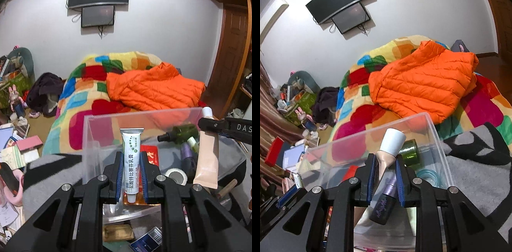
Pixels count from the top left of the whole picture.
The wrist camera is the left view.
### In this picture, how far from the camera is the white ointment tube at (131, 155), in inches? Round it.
approx. 5in

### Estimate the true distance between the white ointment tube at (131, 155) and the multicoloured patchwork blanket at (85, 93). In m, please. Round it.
approx. 0.53m

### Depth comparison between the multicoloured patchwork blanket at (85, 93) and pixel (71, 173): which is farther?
the multicoloured patchwork blanket at (85, 93)

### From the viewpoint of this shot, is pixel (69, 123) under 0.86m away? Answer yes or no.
yes

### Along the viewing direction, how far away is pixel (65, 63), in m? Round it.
approx. 1.31m

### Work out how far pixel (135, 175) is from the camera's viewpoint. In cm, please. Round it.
approx. 11cm

